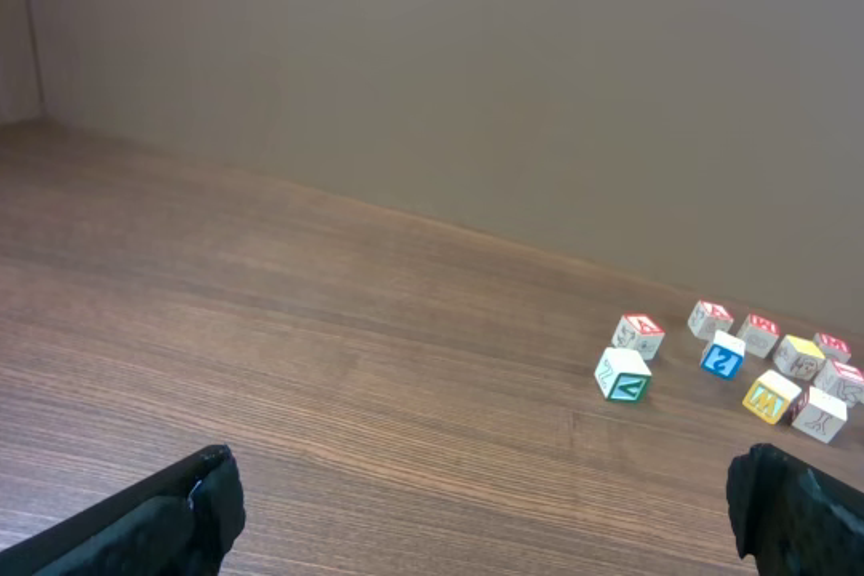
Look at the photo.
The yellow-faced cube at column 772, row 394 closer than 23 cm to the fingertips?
Nope

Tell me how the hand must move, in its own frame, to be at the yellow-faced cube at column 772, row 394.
Right: 23.1 cm, then down: 19.6 cm, then forward: 27.8 cm

